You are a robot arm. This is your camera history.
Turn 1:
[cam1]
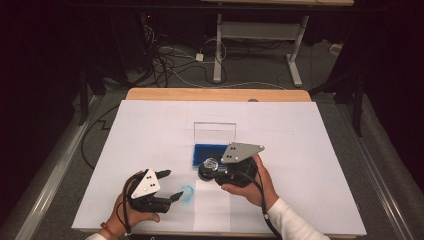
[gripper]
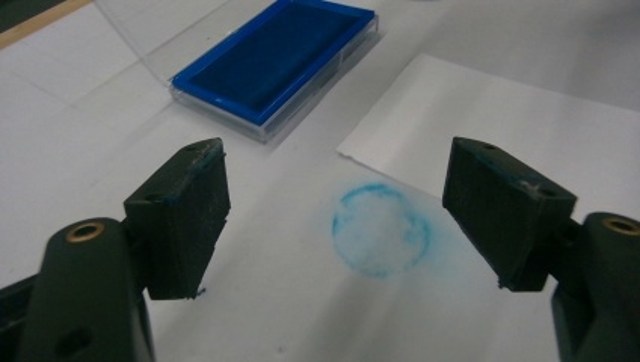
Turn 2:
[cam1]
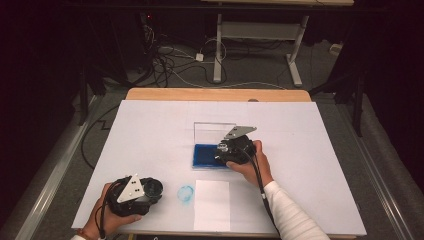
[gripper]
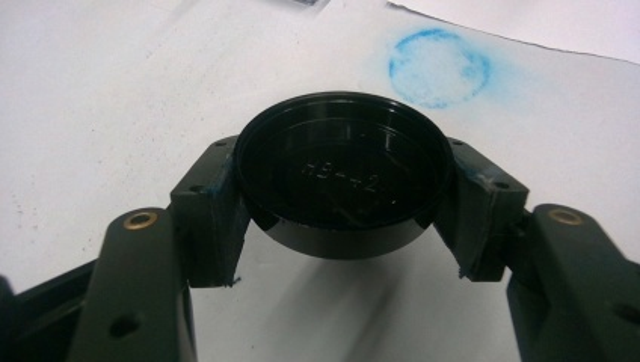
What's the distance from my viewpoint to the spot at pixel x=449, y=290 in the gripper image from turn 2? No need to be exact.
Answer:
0.11 m
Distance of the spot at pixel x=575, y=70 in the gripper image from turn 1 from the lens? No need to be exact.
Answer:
0.21 m
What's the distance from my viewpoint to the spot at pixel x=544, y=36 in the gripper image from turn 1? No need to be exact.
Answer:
0.23 m
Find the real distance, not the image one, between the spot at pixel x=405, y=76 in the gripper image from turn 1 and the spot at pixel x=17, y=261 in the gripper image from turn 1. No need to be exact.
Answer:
0.25 m
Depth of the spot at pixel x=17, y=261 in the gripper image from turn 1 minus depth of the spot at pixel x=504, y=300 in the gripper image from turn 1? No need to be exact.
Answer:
0.04 m
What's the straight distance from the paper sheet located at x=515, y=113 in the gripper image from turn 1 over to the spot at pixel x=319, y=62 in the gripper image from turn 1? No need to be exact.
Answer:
0.12 m
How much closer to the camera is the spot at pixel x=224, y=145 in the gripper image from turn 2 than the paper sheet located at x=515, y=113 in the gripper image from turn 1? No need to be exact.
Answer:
0.09 m
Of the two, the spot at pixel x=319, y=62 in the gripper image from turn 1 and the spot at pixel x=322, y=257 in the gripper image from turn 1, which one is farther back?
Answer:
the spot at pixel x=319, y=62 in the gripper image from turn 1
